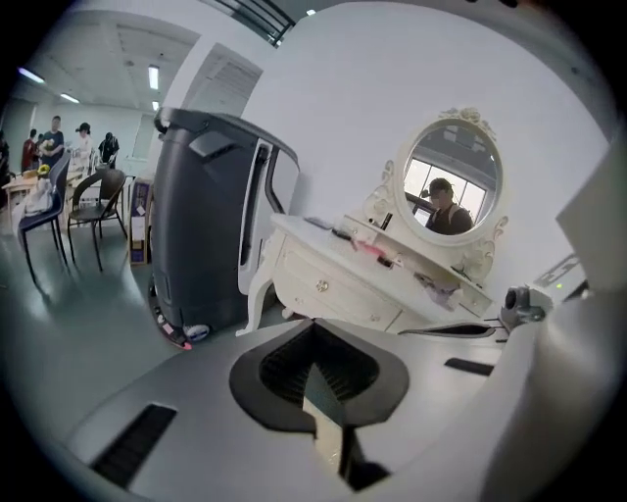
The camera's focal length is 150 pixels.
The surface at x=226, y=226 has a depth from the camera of 0.539 m.
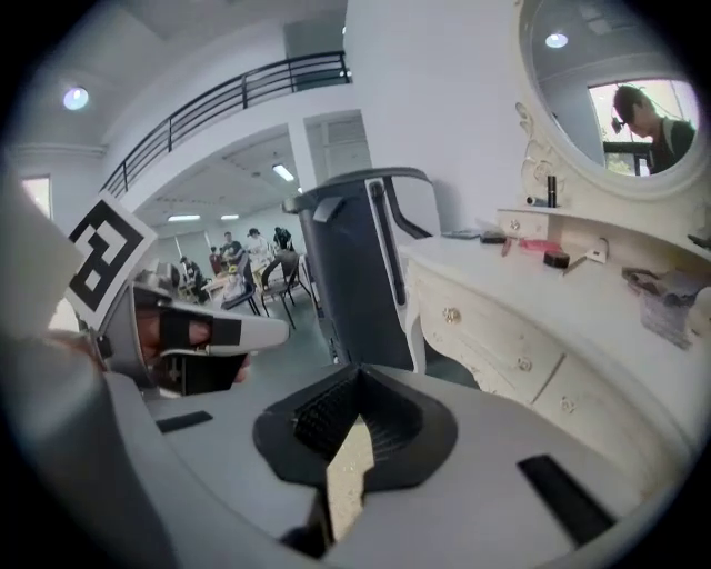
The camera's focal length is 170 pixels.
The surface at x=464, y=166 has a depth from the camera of 0.573 m.
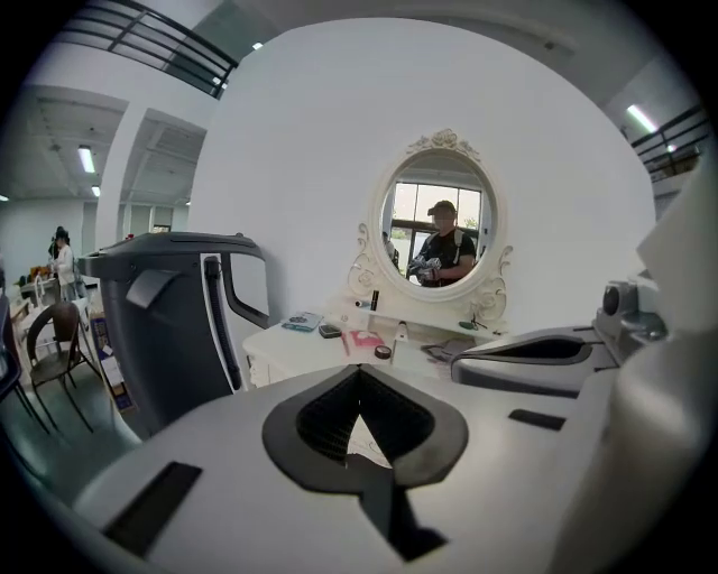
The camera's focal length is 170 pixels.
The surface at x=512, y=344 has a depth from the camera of 0.088 m.
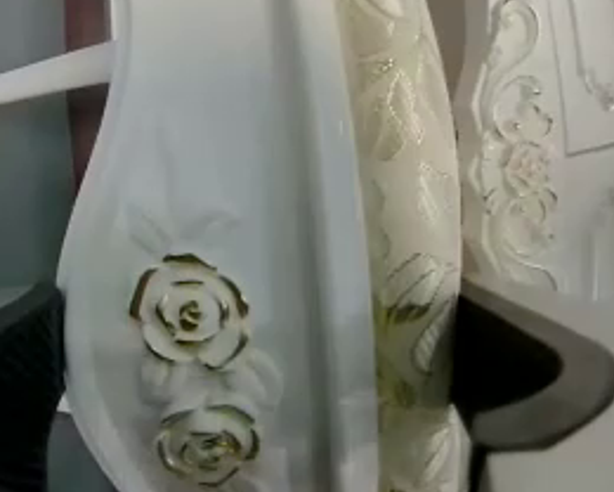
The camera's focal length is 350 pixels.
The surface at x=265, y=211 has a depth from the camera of 0.073 m.
